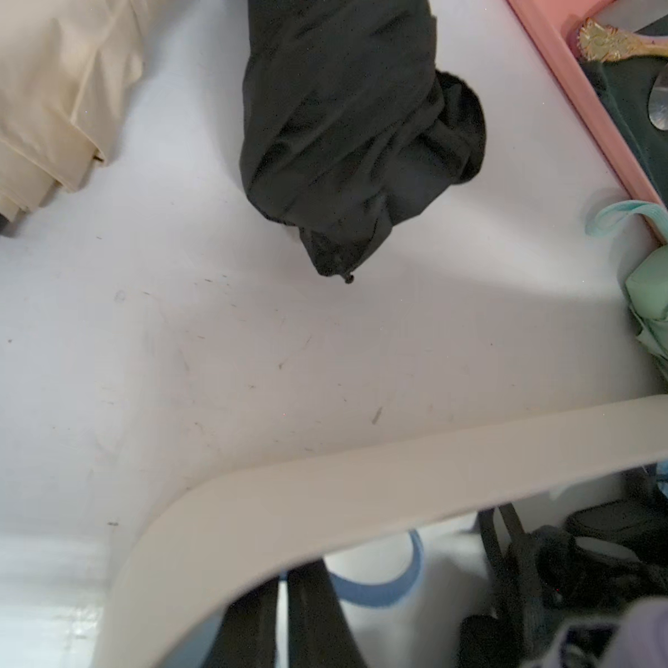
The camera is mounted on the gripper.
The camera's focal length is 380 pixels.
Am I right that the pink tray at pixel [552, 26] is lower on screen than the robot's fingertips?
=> No.
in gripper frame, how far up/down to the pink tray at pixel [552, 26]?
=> 0.135 metres up.
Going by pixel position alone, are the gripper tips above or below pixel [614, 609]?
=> Above.
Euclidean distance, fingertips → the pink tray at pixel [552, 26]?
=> 0.286 metres.
